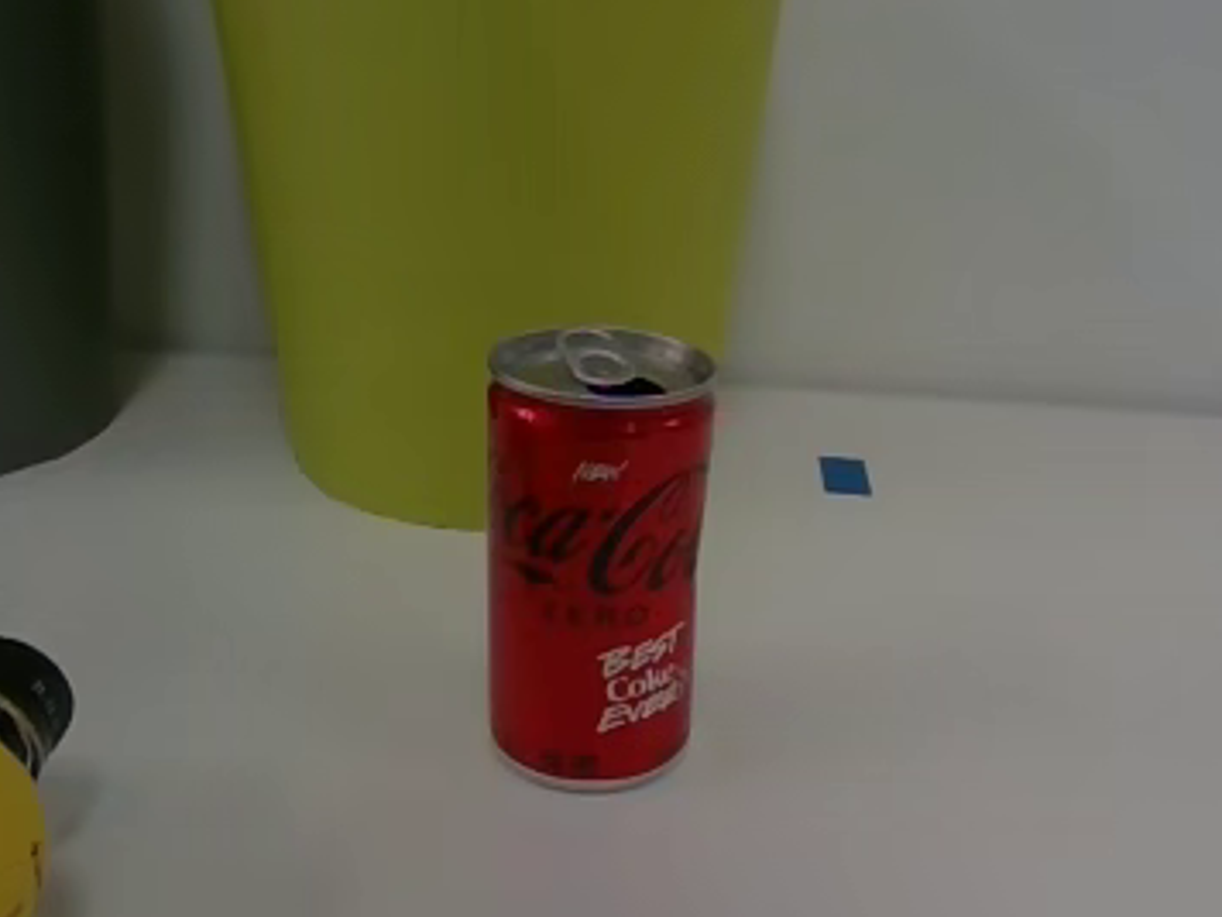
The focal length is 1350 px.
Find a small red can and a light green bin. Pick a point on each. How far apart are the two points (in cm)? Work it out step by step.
Small red can: at (602, 558), depth: about 30.3 cm
Light green bin: at (478, 108), depth: about 39.0 cm
Difference across the image: about 14.4 cm
Depth difference = 39.0 - 30.3 = 8.7 cm
Straight-line distance = sqrt(difference across the image^2 + depth difference^2) = sqrt(14.4^2 + 8.7^2) = 16.8 cm
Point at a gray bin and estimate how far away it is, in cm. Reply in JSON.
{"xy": [15, 94], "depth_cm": 42.6}
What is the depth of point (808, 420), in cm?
59.5
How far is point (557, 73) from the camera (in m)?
0.39
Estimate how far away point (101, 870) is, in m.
0.30
